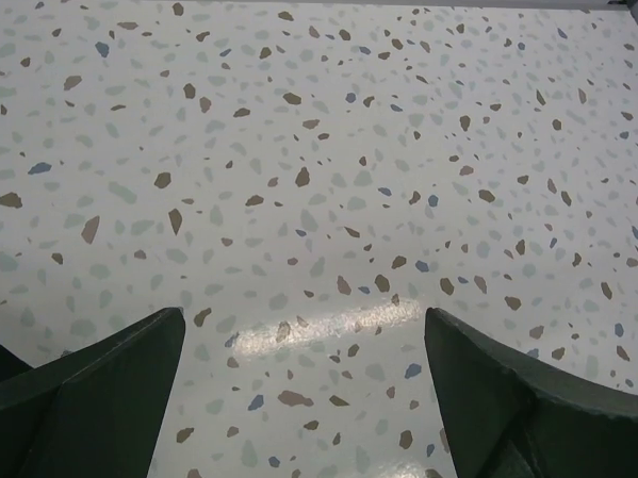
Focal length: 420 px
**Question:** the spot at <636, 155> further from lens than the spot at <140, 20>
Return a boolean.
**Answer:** True

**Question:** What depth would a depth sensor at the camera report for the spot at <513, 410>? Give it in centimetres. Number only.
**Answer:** 7.9

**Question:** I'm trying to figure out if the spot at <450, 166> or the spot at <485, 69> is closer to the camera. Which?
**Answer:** spot at <450, 166>

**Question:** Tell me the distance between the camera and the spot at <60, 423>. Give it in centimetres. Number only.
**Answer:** 7.8

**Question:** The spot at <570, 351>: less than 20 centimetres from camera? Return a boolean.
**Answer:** False

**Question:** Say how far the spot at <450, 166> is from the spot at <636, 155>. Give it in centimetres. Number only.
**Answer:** 29.3

